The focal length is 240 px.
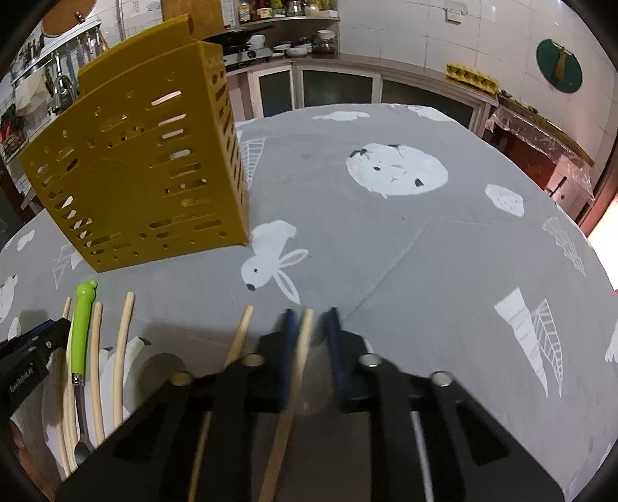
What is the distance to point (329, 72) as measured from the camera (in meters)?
0.992

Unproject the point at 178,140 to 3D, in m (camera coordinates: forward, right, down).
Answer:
(0.096, -0.066, -0.057)

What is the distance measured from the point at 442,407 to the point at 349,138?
26.3cm

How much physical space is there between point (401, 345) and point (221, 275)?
0.113 m

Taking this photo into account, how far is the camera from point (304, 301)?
0.427ft

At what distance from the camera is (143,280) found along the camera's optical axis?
14.0 centimetres

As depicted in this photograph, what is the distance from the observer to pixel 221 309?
0.417 feet

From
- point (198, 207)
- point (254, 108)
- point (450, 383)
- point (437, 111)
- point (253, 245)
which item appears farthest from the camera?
point (254, 108)

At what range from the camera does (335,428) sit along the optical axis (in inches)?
3.46

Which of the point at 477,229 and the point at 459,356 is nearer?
the point at 459,356

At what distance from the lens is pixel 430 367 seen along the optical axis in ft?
0.336

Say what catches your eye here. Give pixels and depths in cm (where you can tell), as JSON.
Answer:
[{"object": "holder", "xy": [142, 173], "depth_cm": 10.2}, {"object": "chopstick", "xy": [299, 355]}, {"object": "table", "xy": [443, 270], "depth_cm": 13.8}]

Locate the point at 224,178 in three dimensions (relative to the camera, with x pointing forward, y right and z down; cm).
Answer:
(12.1, -4.7, -4.1)

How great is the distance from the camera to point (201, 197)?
12.6cm

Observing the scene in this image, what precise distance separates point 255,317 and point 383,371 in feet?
0.249

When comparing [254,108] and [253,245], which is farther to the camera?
[254,108]

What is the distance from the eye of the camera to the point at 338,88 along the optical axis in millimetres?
1046

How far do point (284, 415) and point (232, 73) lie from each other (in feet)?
4.142
